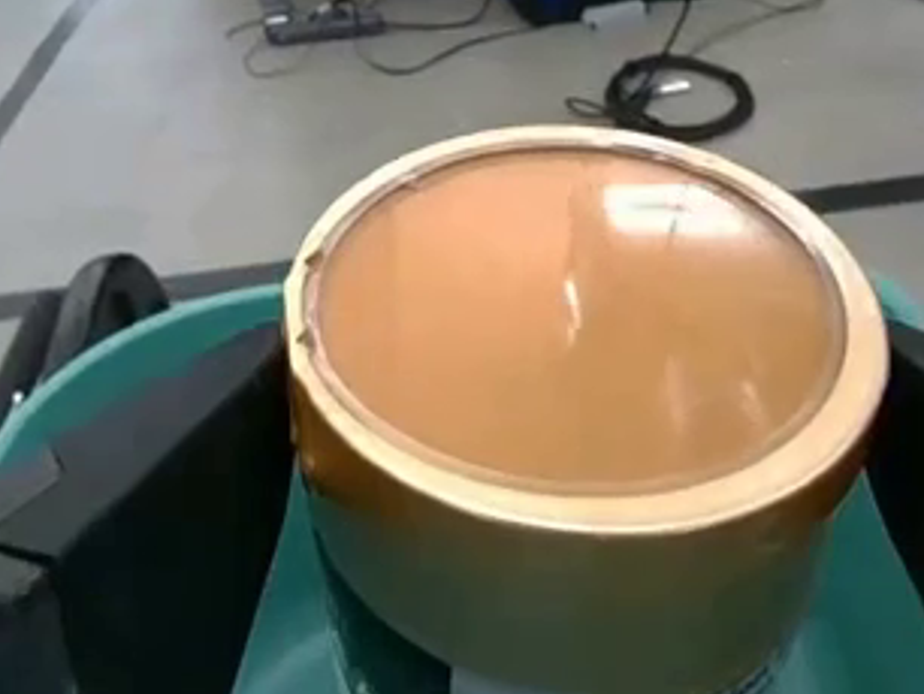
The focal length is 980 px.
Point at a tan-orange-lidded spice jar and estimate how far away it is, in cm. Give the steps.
Pixel: (587, 336)
Endpoints: (297, 432), (865, 432)
Size in the image = 865 - 297 = 568 px
Real size ≈ 5.2 cm
Depth = focal length * real size / size in the image = 980 * 5.2 / 568 = 9.0 cm
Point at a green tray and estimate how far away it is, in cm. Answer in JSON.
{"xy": [871, 683], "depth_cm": 15.9}
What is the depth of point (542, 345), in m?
0.095
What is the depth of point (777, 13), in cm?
215.2
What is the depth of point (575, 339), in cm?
9.5
